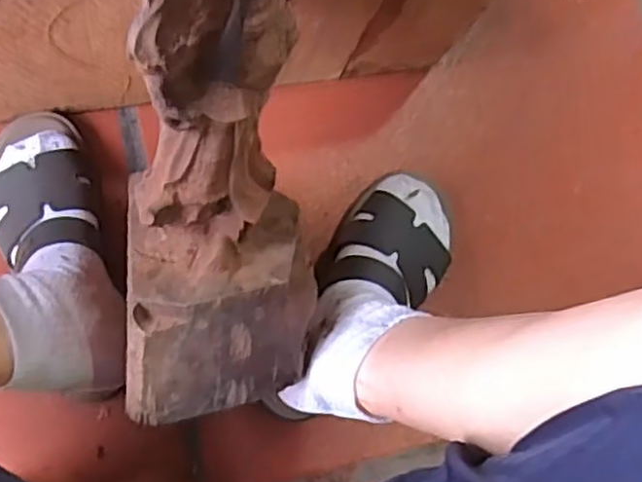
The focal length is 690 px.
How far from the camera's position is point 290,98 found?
610 millimetres

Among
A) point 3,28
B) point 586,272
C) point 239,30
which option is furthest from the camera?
point 586,272

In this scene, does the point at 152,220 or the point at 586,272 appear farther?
the point at 586,272

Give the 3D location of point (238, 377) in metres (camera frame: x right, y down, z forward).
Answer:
(-0.056, 0.091, 0.459)

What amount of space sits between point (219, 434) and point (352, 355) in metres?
0.164

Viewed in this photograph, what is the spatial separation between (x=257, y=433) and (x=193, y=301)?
0.203m

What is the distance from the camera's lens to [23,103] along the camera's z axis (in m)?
0.528

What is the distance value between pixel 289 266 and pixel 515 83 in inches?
14.25

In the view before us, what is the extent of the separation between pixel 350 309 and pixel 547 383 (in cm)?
17.9

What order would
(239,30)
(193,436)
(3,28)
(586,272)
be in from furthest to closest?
1. (586,272)
2. (193,436)
3. (3,28)
4. (239,30)

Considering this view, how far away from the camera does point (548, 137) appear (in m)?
0.706

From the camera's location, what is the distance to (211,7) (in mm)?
324

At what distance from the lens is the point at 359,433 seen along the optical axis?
60.4 centimetres

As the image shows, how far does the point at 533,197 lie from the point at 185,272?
39.6 cm

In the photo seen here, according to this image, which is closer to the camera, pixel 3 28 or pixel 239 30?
pixel 239 30

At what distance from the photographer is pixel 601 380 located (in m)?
0.316

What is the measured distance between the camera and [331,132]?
0.623 metres

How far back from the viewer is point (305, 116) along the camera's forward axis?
0.612 m

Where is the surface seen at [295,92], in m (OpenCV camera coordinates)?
(-0.024, -0.132, 0.613)

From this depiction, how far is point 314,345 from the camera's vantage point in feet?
1.660

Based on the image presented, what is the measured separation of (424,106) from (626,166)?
21.2 centimetres

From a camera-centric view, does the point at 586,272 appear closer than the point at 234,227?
No

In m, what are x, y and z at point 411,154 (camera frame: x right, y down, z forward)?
(0.080, -0.079, 0.650)
